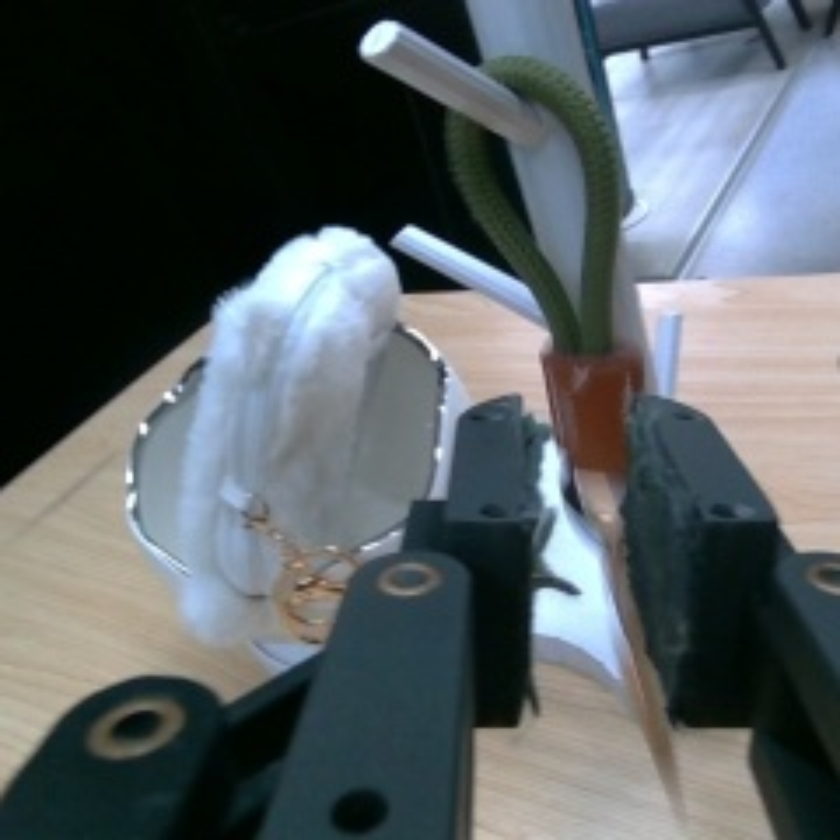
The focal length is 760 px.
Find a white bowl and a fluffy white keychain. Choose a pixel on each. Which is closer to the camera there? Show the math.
White bowl: at (418, 400), depth ≈ 29.1 cm
Fluffy white keychain: at (302, 323), depth ≈ 22.7 cm
Comparison: 22.7 < 29.1
Closer: fluffy white keychain
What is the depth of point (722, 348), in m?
0.409
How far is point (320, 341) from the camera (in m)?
0.228
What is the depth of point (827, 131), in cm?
227.4
